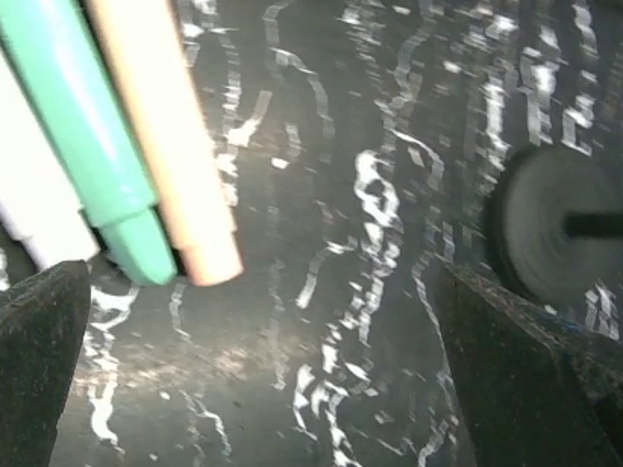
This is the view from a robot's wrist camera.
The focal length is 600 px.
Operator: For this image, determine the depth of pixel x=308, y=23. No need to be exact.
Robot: Around 33 cm.
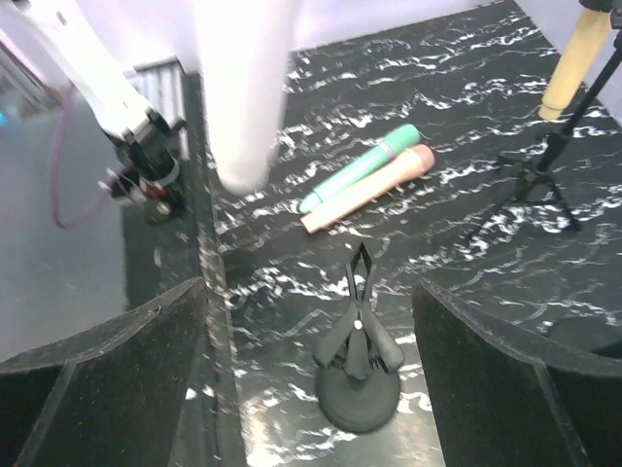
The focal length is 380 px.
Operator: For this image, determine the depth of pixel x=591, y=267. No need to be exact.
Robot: Around 53 cm.
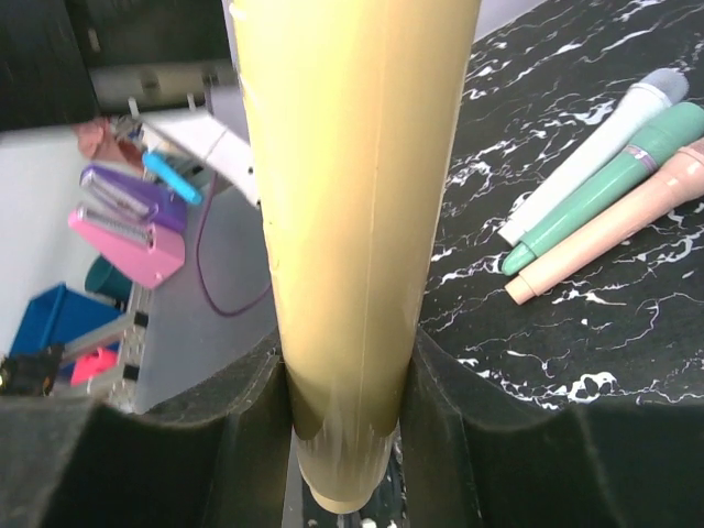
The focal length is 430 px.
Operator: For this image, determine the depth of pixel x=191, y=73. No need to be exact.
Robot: Around 15 cm.
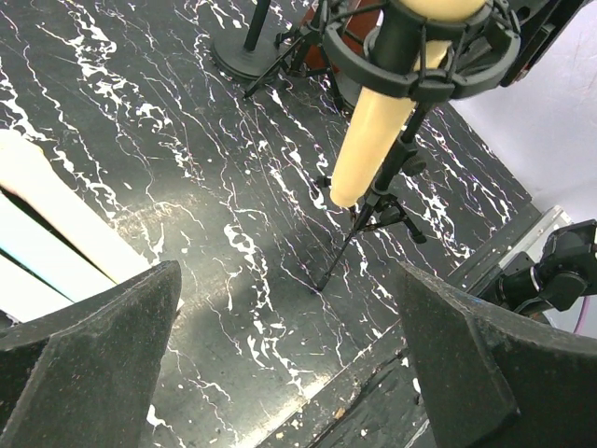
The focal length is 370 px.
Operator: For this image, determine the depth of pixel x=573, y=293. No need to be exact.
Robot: Around 44 cm.
